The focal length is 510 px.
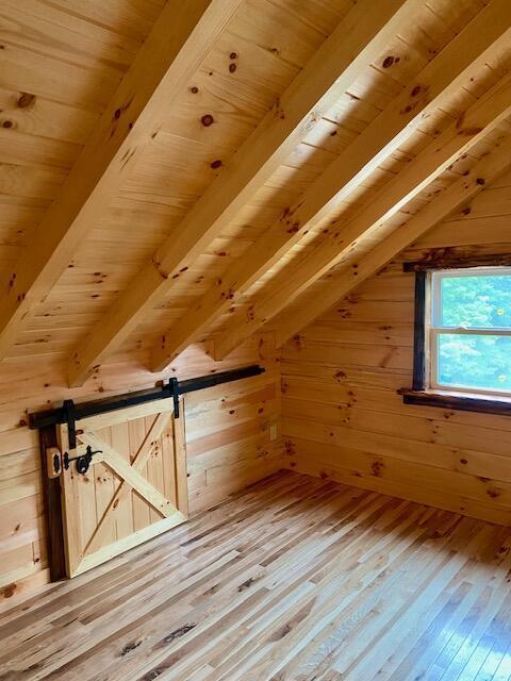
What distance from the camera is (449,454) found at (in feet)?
11.2

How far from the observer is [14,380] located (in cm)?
252

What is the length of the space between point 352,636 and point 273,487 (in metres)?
1.66

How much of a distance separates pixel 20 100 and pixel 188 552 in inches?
100

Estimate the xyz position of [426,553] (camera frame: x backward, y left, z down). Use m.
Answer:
(-2.92, -0.97, 1.22)

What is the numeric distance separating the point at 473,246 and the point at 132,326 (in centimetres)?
210

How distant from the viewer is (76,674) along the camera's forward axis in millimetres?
2096

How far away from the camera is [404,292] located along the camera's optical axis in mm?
3457

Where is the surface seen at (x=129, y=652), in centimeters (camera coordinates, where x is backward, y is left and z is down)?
(-221, 54, 134)

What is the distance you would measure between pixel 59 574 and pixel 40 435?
773mm

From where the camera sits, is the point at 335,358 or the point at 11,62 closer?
the point at 11,62

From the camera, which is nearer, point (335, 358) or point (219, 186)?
point (219, 186)

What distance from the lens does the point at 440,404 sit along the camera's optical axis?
3.36 m

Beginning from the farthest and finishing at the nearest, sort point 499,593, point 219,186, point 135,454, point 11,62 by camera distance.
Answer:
point 135,454, point 499,593, point 219,186, point 11,62

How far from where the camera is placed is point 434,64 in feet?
5.71

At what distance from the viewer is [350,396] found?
12.6 feet

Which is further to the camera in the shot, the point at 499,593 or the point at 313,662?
the point at 499,593

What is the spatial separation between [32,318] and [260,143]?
3.84 ft

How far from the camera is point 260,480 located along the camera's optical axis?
13.2ft

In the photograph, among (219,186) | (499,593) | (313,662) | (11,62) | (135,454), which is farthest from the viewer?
(135,454)

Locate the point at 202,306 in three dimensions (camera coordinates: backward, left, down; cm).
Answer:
(-272, 28, -18)

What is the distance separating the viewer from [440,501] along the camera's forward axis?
348cm

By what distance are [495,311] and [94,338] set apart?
2365 mm
